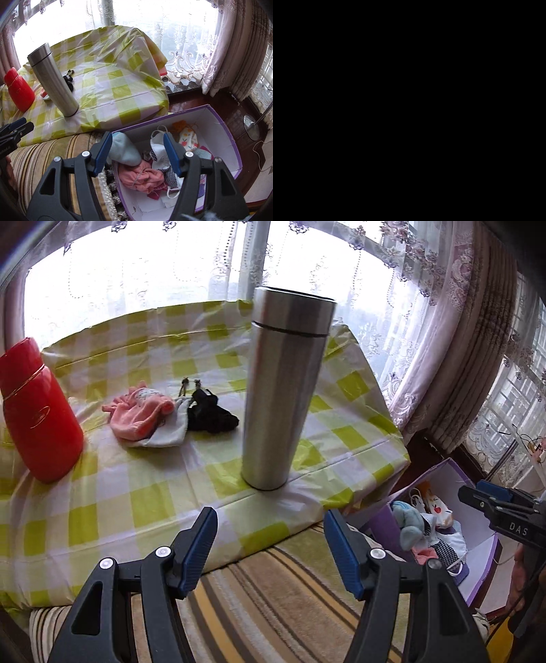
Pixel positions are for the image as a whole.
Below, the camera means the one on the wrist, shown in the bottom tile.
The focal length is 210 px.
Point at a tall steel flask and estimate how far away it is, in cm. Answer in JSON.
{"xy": [284, 384], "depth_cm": 15.9}
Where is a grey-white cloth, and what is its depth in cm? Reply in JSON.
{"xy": [170, 428], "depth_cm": 28.4}
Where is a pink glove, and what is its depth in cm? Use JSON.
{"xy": [138, 416], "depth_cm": 28.8}
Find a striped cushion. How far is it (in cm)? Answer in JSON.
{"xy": [273, 594], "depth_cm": 14.8}
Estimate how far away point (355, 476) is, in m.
0.299
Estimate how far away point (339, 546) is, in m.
0.087
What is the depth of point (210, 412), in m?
0.308
